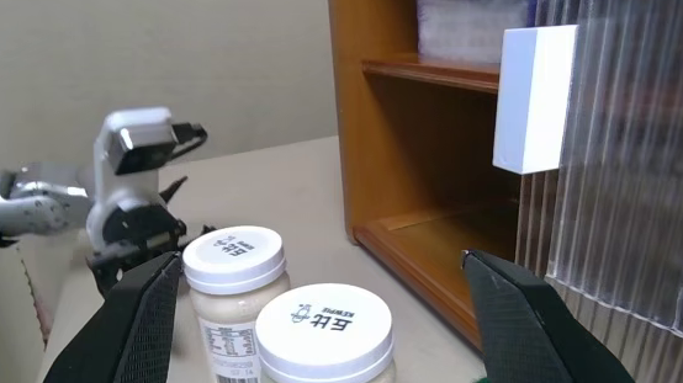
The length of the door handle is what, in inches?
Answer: 2.1 inches.
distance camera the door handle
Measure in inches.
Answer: 7.2 inches.
